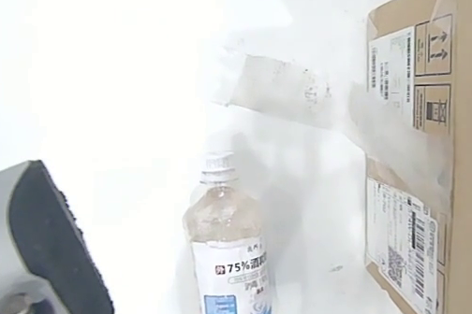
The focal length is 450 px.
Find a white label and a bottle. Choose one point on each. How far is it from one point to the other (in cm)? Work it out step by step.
White label: pixel (232, 270), depth ≈ 35.1 cm
Bottle: pixel (224, 225), depth ≈ 35.0 cm
Gap across the image ≈ 3.6 cm
Depth gap = 35.1 - 35.0 = 0.1 cm
Straight-line distance = sqrt(gap across the image^2 + depth gap^2) = sqrt(3.6^2 + 0.1^2) = 3.6 cm
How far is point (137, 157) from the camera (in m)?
0.381
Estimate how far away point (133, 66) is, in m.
0.366
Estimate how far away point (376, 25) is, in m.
0.366
